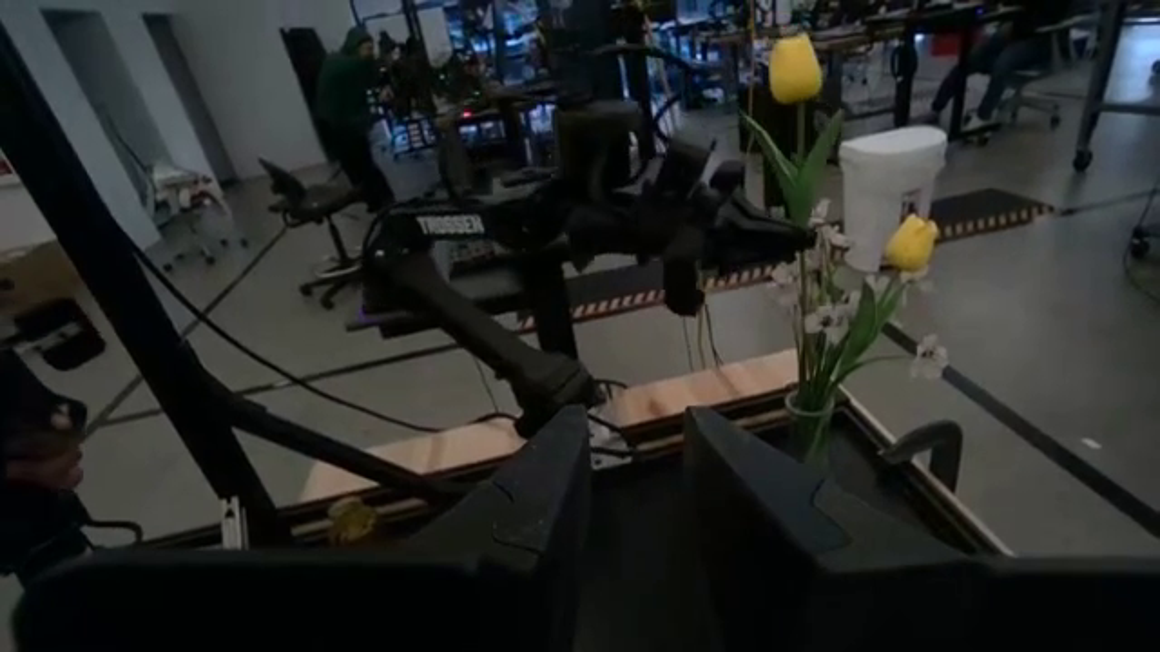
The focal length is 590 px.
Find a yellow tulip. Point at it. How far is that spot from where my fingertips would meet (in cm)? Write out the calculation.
Where the fingertips would meet: at (641, 428), depth ~ 10.9 cm
Yellow tulip: at (912, 241), depth ~ 50.5 cm
Ahead = object depth - fingertip depth = 50.5 - 10.9 = 39.6 cm
Right of the fingertips ~ 27.4 cm
Down from the fingertips ~ -9.3 cm
Total distance = sqrt(ahead**2 + right**2 + down**2) = sqrt(39.6**2 + 27.4**2 + (-9.3)**2) = 49.0 cm
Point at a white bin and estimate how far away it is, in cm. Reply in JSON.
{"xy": [892, 162], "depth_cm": 258.7}
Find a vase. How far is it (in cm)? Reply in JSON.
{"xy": [807, 446], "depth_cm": 59.9}
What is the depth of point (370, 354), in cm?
298.9
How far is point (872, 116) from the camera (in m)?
4.705
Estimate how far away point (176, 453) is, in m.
2.462
